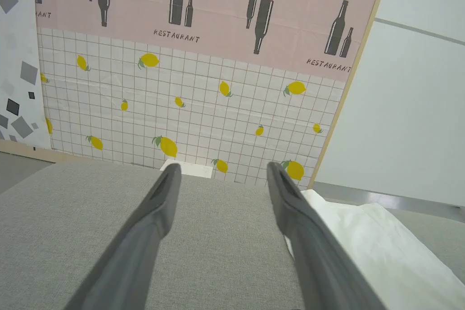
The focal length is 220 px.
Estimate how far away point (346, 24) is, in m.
0.783
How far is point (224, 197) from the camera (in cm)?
44.4
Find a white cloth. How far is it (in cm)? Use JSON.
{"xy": [424, 294], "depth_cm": 29.4}
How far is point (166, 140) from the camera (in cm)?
101.4
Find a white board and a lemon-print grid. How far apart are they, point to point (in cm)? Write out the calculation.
White board: at (422, 116), depth ~ 101.7 cm
Lemon-print grid: at (211, 126), depth ~ 96.9 cm
Offset in the image plane ~ 100.6 cm
Depth offset = 101.7 - 96.9 = 4.8 cm
Distance = sqrt(offset in the image plane**2 + depth offset**2) = sqrt(100.6**2 + 4.8**2) = 100.7 cm
